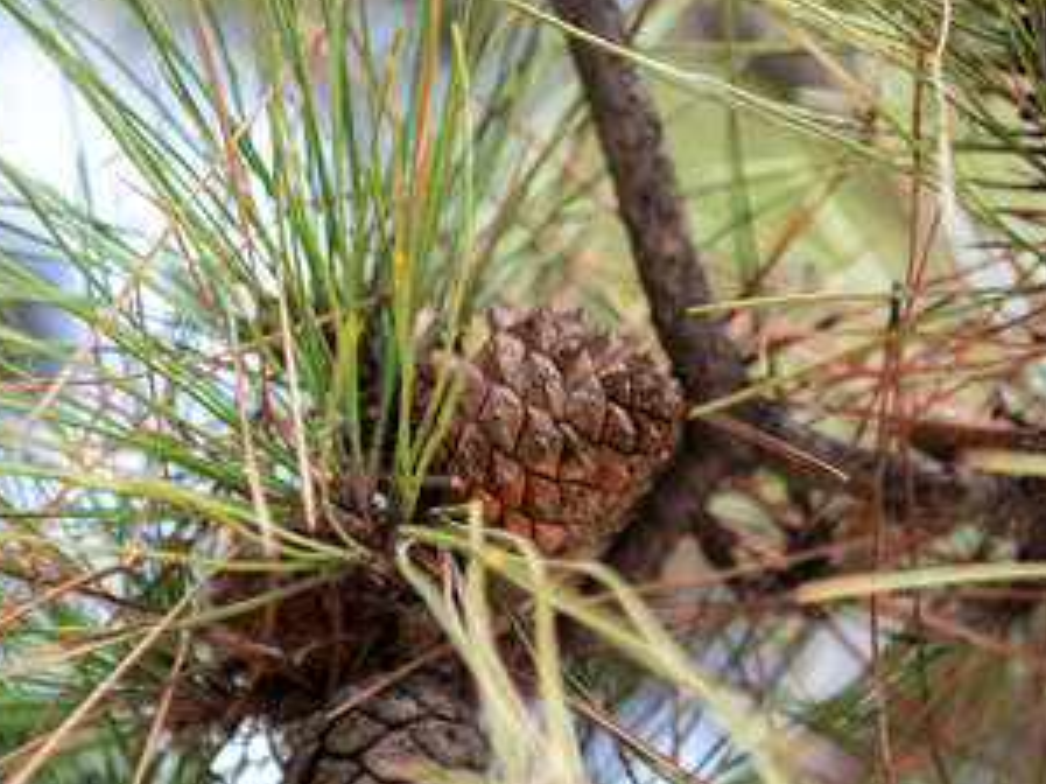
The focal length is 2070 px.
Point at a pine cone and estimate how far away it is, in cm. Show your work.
Location: (557, 428)
Edge pixels: (484, 516), (631, 341)
Size in pixels = √((631 - 484)² + (516 - 341)²) = 229 px
Physical size ≈ 4.2 cm
Distance from the camera = focal length · physical size / size in pixels = 2070 · 4.2 / 229 = 38.0 cm
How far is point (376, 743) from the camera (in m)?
0.369
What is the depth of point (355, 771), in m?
0.368
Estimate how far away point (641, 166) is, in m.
0.406
